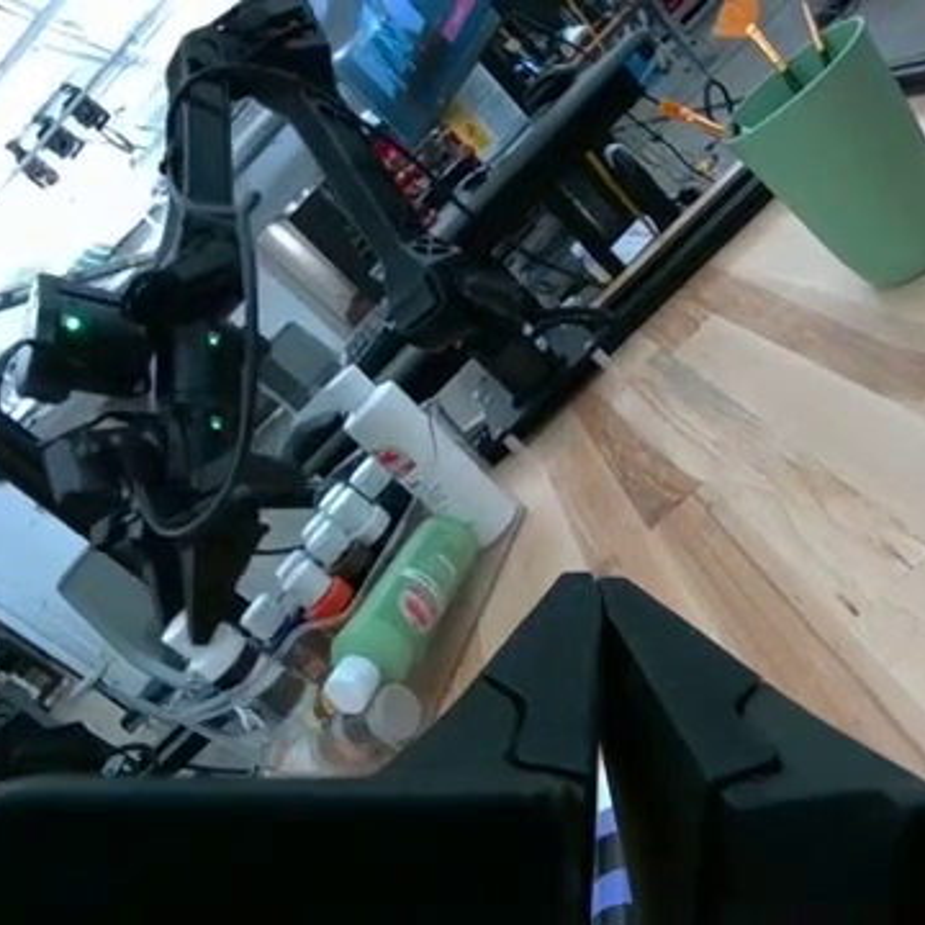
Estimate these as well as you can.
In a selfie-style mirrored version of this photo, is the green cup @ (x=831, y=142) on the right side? no
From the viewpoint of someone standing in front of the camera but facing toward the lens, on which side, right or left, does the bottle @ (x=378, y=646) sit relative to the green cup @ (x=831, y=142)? right
